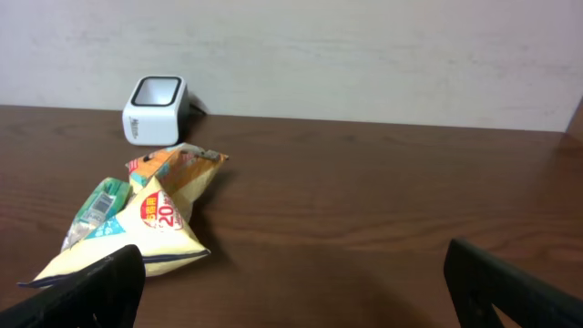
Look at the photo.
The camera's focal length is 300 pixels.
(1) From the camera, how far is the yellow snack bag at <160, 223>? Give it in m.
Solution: 0.230 meters
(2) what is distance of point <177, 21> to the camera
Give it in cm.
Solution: 52.7 centimeters
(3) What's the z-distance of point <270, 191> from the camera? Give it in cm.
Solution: 39.5 centimeters
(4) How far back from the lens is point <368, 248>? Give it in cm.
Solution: 31.5 centimeters
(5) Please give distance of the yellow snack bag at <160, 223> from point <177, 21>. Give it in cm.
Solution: 43.4 centimeters
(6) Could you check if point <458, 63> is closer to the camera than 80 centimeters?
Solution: yes
